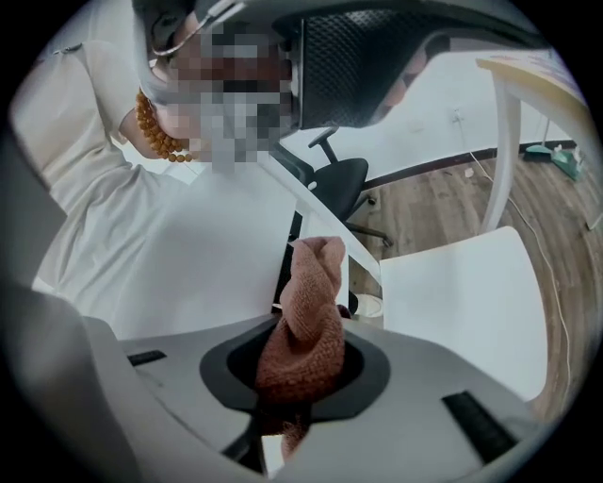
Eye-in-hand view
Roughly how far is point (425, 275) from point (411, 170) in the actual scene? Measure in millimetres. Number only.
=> 981
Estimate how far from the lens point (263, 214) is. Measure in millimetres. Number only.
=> 134
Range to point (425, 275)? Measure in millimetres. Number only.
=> 269
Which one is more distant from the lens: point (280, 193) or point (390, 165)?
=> point (390, 165)
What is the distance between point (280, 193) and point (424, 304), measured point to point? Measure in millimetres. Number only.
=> 374
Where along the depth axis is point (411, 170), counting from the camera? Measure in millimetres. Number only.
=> 834
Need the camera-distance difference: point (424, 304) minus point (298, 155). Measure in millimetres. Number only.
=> -707
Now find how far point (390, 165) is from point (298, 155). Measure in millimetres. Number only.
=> 689
